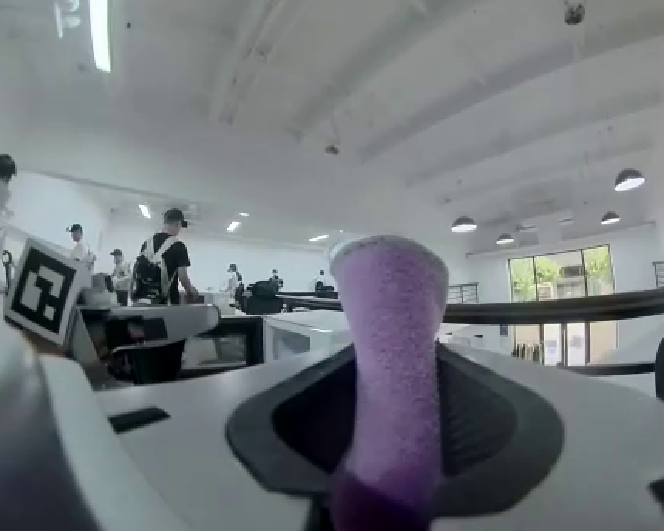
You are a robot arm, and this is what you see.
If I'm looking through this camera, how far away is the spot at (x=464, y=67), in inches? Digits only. 71.3
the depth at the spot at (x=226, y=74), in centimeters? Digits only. 219.8
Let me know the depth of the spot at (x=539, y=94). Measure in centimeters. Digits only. 169.9
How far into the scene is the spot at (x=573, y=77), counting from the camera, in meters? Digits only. 1.214
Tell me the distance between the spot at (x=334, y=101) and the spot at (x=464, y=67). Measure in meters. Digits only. 1.772
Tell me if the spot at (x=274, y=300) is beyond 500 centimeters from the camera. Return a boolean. False
